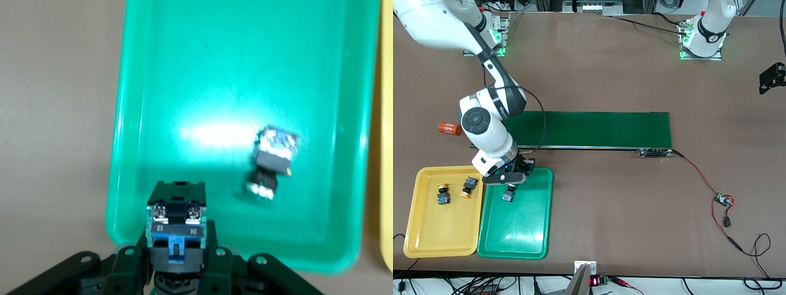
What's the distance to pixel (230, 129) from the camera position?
Pixel (230, 129) is at a depth of 26.0 cm.
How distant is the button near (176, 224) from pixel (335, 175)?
The direct distance between pixel (335, 175) and the button near (176, 224) works out to 19.9 cm.
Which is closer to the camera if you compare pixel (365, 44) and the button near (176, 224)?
From the camera's viewpoint, the closer of pixel (365, 44) and the button near (176, 224) is the button near (176, 224).
